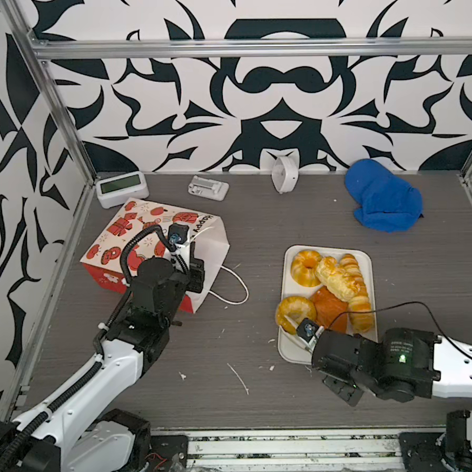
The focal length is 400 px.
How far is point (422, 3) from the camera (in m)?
0.888
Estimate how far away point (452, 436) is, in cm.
66.8
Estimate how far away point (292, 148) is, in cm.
120.9
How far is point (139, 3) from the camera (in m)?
0.893
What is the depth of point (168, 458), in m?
0.742
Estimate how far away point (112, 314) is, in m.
0.643
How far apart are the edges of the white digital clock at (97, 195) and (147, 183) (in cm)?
14.1
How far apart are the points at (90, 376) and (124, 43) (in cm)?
76.1
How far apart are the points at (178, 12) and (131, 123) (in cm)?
35.8
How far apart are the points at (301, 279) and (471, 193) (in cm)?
65.9
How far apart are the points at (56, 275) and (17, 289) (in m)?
0.149
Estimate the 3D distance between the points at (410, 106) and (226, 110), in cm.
51.2
